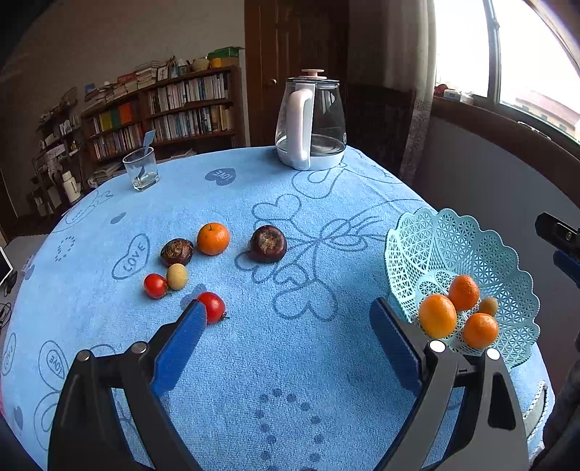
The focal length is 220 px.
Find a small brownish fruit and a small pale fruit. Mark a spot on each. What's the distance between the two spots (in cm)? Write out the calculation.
Small brownish fruit: at (268, 246), depth ≈ 24.4 cm
Small pale fruit: at (176, 277), depth ≈ 21.0 cm
Gap in the image plane ≈ 10.1 cm
Depth gap = 24.4 - 21.0 = 3.4 cm
Total distance = √(gap in the image plane² + depth gap²) = √(10.1² + 3.4²) = 10.7 cm
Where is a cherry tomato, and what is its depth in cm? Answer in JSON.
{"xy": [212, 301], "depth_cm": 18.5}
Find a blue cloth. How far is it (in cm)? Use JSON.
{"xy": [293, 383], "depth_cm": 15.0}
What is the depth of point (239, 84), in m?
1.398
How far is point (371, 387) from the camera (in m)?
0.142
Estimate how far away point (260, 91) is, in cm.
151.9
